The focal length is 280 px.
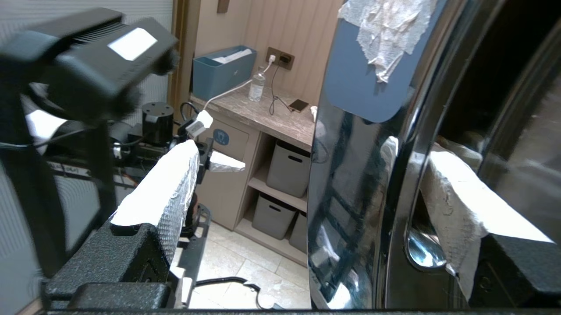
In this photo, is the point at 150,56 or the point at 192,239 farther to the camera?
the point at 192,239

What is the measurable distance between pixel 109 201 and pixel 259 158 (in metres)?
1.317

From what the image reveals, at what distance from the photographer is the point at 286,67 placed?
1.691 metres

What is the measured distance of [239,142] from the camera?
4.913 feet

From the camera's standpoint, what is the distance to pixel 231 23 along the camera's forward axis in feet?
4.918

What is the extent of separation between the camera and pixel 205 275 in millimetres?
1566

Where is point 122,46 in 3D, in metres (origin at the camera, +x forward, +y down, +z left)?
(0.140, -0.056, 0.078)

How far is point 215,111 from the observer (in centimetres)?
141.1

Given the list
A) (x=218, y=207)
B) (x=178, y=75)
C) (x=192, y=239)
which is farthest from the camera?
(x=218, y=207)

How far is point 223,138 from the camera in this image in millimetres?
1517

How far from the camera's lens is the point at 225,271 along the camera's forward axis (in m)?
1.639

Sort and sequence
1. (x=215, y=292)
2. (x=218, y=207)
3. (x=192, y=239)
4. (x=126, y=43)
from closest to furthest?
(x=126, y=43) → (x=192, y=239) → (x=215, y=292) → (x=218, y=207)

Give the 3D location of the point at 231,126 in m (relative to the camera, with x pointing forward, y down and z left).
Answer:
(1.462, -0.167, 0.251)

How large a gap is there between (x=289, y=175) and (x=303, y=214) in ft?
0.966

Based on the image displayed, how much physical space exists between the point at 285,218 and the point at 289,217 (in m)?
0.030

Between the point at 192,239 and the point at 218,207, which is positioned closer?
the point at 192,239

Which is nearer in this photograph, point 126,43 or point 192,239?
point 126,43

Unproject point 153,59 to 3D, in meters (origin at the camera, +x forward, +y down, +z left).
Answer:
(0.150, -0.053, 0.068)

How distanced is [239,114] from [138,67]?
1.270 metres

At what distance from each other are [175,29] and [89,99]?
1260 millimetres

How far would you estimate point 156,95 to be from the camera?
1.310m

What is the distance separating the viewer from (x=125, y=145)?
52.1 cm

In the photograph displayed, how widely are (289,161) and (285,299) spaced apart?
789 mm
